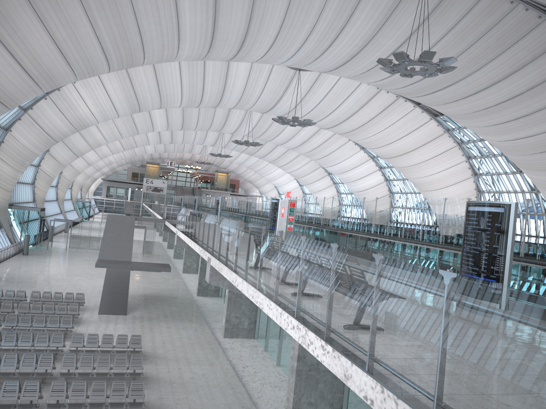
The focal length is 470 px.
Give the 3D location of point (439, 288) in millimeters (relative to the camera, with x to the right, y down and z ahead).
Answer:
(1182, 597, 3364)

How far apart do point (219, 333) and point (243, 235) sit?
15.8m

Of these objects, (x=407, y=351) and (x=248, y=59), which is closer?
(x=407, y=351)

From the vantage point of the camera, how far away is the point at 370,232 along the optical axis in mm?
17218

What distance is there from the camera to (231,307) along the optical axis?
2303cm

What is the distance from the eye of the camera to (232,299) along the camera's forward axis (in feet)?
75.6

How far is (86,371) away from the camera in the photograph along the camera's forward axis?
54.4ft

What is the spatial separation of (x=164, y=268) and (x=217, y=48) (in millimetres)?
14484

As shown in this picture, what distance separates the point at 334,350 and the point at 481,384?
2.17 meters

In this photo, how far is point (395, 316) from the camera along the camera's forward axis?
12.7ft

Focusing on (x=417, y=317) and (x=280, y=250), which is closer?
(x=417, y=317)

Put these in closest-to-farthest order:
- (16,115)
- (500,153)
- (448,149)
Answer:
(16,115) < (500,153) < (448,149)

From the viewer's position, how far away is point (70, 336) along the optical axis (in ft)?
67.0

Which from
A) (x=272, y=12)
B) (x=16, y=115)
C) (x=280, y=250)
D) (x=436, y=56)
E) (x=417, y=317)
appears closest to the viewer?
(x=417, y=317)

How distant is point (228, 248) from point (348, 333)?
20.2ft

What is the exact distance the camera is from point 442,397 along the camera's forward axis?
3212 mm

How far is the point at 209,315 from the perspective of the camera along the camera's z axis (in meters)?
27.4

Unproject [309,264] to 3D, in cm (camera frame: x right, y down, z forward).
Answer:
(45, 74, 578)

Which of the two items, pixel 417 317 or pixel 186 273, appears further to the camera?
pixel 186 273

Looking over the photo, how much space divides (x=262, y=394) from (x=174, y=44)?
2061cm

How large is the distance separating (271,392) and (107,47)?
66.1 feet

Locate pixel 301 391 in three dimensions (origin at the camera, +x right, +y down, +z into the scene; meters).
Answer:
(0.81, 5.32, 13.42)

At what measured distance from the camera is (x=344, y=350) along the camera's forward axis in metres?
4.67
